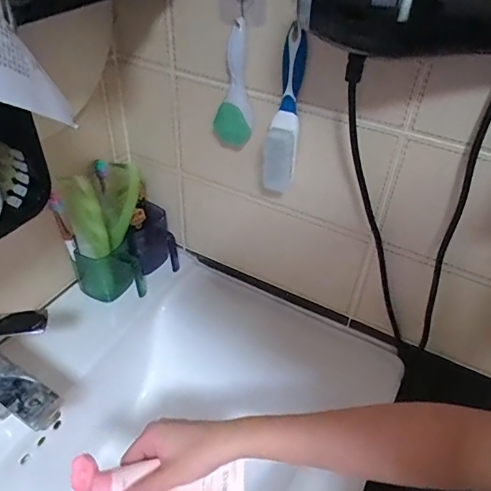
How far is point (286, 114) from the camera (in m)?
0.49
